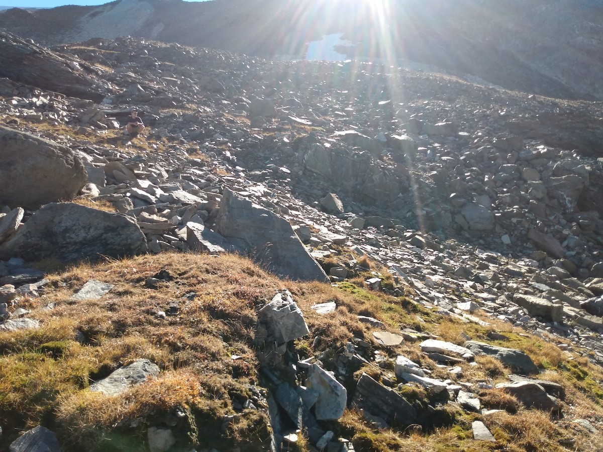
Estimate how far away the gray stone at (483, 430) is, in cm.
539.8
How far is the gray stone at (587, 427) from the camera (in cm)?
642.2
